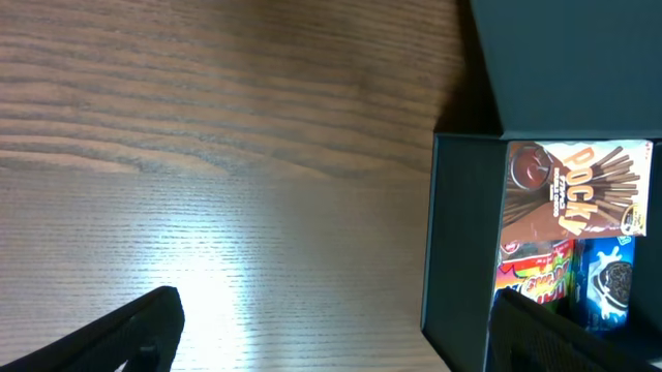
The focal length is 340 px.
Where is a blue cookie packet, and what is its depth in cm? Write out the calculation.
Position in the image: (603, 262)
Edge pixels: (572, 281), (630, 285)
Span in pixels = √((630 - 572)² + (285 - 281)²) = 58 px
Real span ≈ 5.0 cm
Distance from the camera = focal length · real span / span in pixels = 340 · 5.0 / 58 = 29.3 cm
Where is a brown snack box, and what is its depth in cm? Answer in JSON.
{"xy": [575, 181], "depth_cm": 24.0}
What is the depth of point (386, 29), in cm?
24.5
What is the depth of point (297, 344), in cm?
28.2
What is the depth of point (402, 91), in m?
0.257
